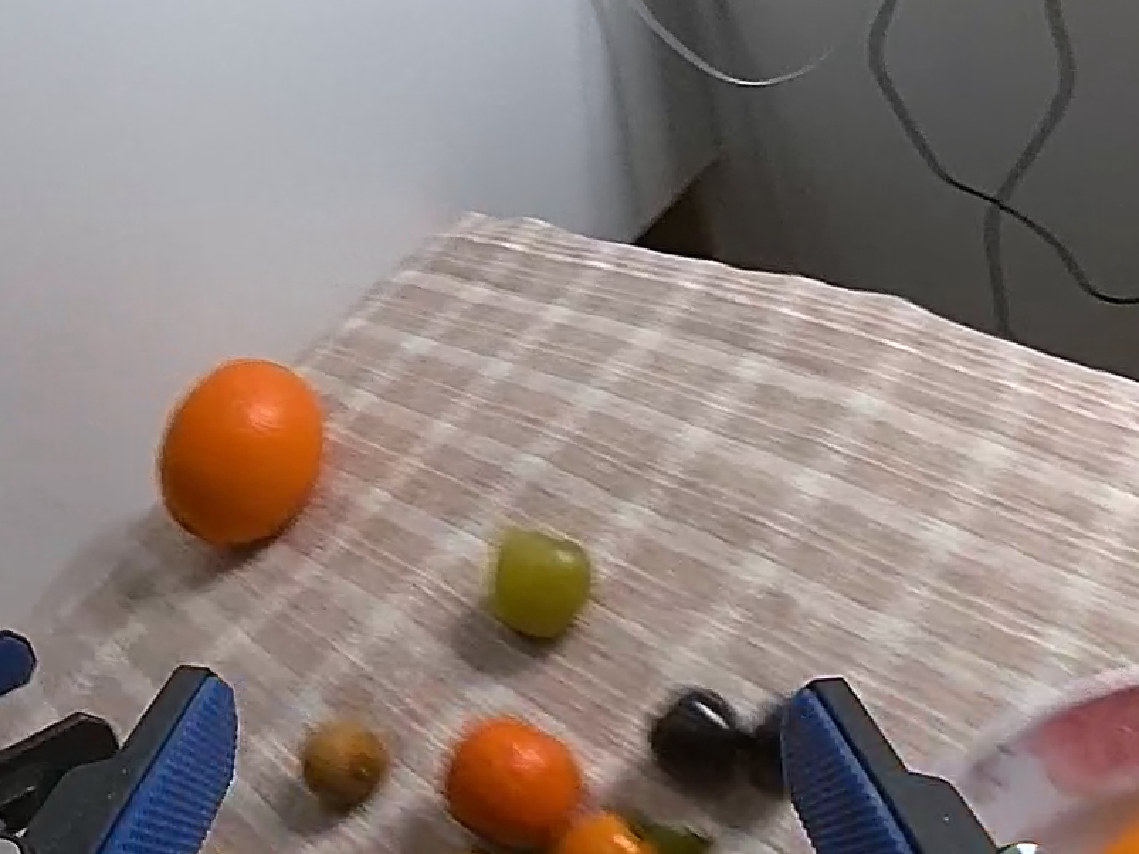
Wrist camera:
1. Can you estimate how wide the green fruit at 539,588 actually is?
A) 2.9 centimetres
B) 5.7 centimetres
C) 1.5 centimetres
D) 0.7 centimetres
A
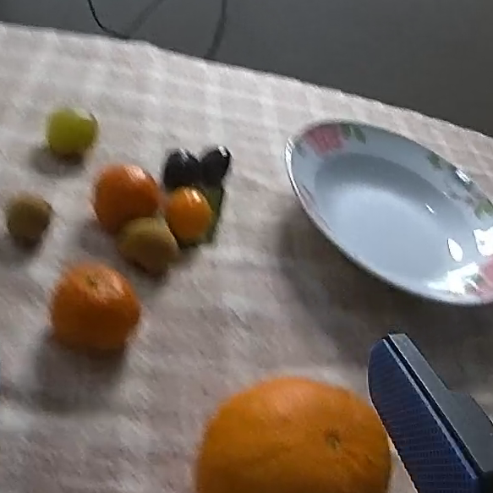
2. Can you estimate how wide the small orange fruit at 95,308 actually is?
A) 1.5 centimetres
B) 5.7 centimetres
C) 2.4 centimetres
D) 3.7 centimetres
D
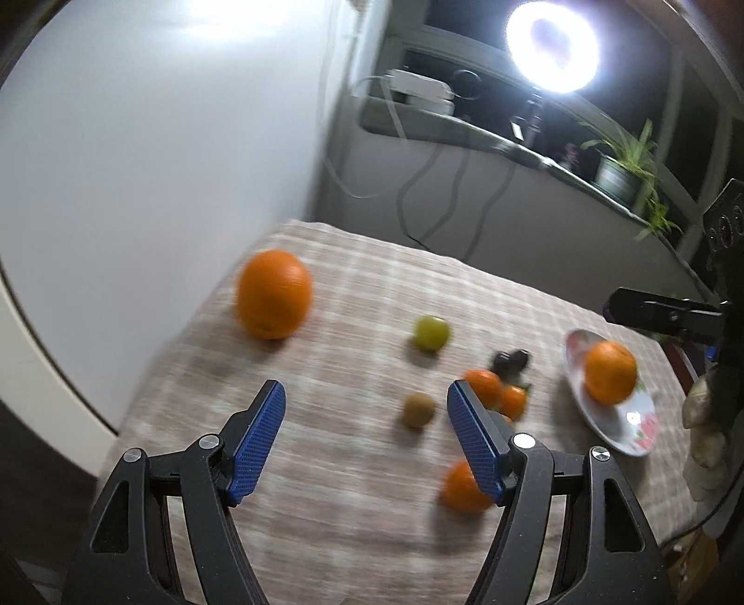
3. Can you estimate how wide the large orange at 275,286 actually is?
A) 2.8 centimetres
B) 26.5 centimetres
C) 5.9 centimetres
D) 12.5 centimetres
C
